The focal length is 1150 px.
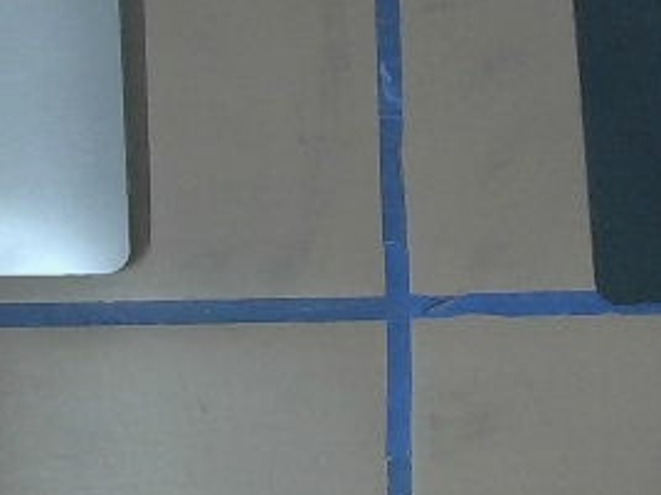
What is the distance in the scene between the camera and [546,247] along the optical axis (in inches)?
18.36

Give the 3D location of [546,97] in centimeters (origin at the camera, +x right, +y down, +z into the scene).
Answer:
(8.7, -6.1, 46.5)

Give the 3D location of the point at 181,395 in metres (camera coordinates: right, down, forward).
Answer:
(-0.062, 0.061, 0.477)

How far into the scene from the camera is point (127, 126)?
1.553 feet

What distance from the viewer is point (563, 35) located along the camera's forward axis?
1.525ft

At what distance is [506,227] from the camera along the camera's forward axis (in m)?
0.47

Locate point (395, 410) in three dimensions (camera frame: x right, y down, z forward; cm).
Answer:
(2.7, 6.7, 47.1)

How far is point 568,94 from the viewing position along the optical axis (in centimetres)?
46.5

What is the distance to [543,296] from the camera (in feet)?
1.53

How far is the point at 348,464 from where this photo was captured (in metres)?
0.47

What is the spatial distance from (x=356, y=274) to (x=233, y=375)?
2.60 inches

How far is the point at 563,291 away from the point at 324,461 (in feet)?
0.40

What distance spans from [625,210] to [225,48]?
17.4cm

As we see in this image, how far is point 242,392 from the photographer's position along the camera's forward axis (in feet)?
1.56

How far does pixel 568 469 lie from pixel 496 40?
0.18 m

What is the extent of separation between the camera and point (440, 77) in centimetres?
46.8

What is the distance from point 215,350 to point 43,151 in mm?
104

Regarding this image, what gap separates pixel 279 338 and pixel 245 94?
0.10m
